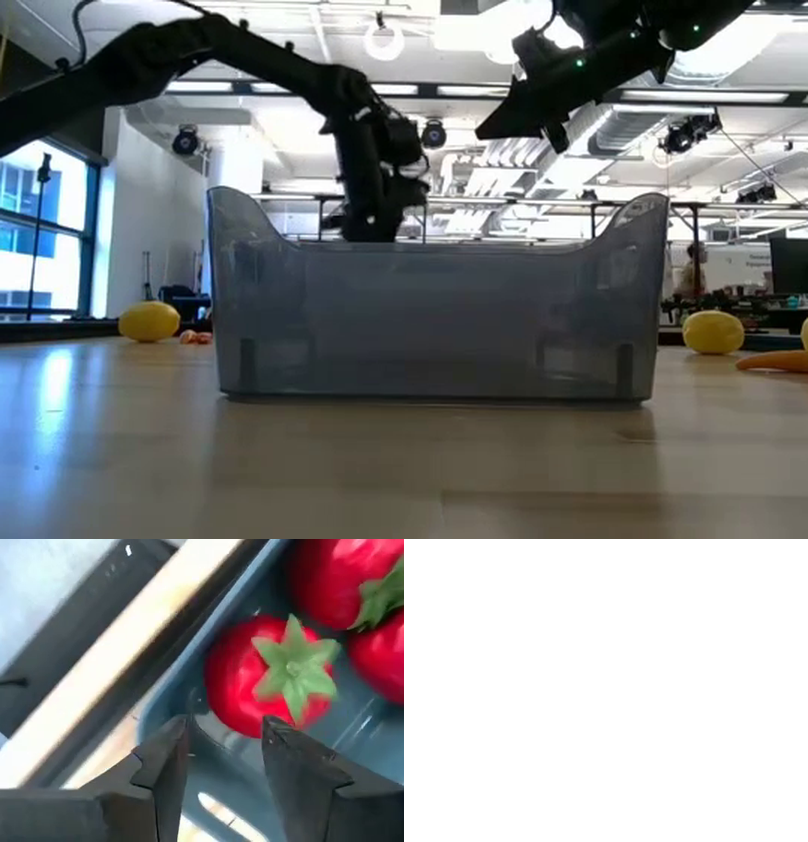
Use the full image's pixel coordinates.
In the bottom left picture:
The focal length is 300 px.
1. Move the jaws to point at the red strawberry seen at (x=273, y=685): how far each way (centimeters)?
Right: 2.3 cm, up: 0.5 cm
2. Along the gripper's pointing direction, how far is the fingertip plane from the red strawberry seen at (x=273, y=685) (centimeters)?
3.4 cm
